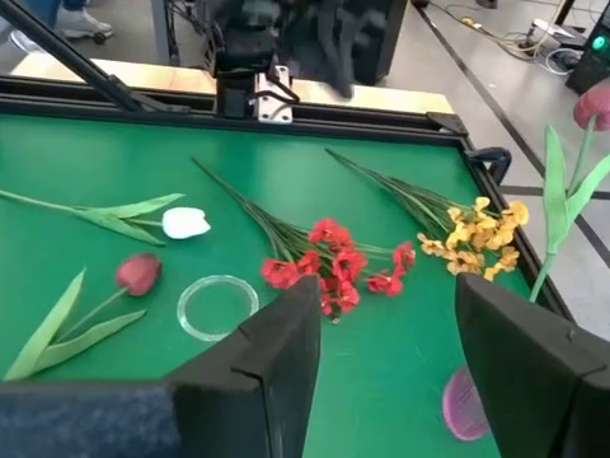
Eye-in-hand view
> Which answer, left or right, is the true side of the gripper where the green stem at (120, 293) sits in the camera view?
left
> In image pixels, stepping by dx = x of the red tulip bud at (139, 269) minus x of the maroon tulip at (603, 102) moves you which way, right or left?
left
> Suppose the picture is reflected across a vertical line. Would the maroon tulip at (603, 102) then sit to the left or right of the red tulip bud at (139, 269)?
left
